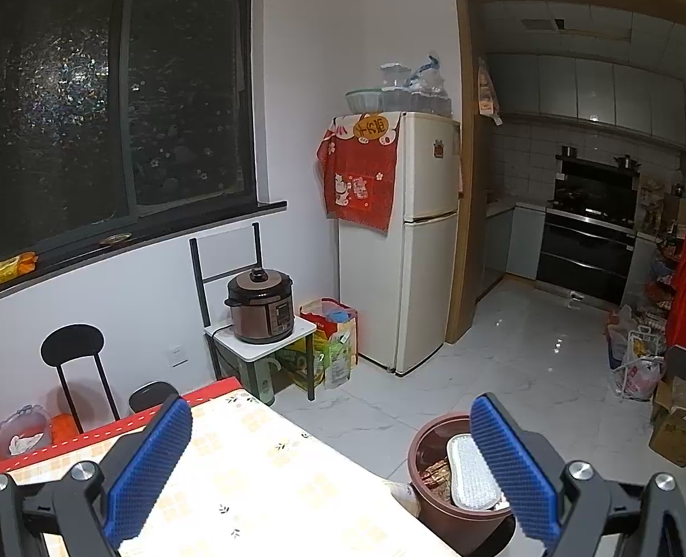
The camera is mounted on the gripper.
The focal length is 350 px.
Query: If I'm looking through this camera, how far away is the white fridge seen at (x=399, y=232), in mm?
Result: 1604 mm.
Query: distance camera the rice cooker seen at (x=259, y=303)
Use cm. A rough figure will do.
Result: 132 cm.
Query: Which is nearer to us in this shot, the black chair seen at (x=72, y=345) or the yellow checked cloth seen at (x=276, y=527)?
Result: The yellow checked cloth.
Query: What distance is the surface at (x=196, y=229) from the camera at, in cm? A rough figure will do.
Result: 143 cm.
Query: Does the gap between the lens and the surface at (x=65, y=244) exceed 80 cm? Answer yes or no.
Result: Yes.
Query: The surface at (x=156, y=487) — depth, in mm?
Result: 75 mm.
